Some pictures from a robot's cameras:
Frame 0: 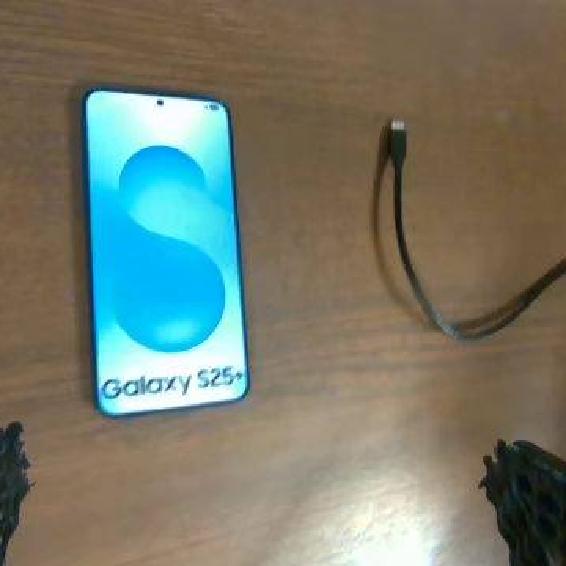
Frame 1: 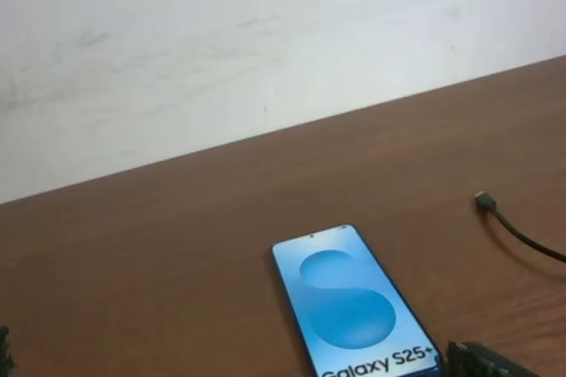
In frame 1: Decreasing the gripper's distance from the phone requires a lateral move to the right.
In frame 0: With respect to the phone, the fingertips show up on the right side of the frame.
